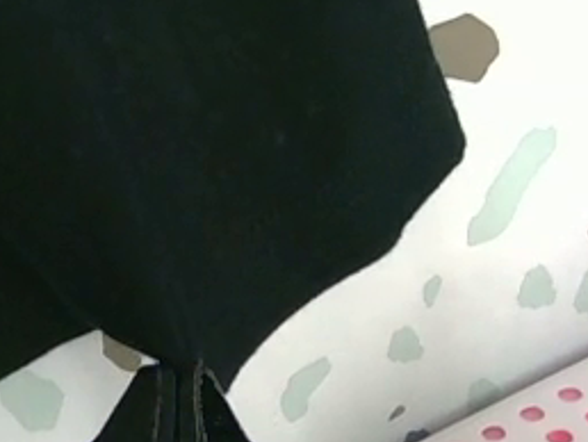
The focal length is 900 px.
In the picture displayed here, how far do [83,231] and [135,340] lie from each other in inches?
0.95

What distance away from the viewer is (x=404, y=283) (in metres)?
0.216

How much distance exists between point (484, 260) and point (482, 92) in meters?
0.044

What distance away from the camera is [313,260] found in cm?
19.6

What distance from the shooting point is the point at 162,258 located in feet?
0.542

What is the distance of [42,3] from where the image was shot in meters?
0.140

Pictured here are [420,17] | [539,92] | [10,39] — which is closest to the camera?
[10,39]

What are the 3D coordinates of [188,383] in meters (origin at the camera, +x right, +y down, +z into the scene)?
(-0.016, 0.024, 0.132)

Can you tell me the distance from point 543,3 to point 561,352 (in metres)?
0.098

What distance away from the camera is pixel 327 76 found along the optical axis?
0.583ft

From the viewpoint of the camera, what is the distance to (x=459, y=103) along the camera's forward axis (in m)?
0.201

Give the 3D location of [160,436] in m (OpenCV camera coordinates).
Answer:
(-0.016, 0.026, 0.108)

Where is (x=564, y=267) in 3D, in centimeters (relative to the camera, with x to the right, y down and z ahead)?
(6.8, 1.2, 23.7)

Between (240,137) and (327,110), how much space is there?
19mm

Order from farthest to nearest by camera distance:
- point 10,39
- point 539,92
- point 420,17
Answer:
1. point 539,92
2. point 420,17
3. point 10,39

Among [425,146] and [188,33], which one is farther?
[425,146]

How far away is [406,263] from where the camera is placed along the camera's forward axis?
213mm

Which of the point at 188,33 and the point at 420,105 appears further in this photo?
the point at 420,105

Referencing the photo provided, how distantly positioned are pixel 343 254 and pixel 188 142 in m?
0.049

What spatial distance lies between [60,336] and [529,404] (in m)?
0.121

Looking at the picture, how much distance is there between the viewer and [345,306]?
0.210 m

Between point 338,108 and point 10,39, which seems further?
point 338,108

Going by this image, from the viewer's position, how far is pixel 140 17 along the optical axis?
0.154 meters
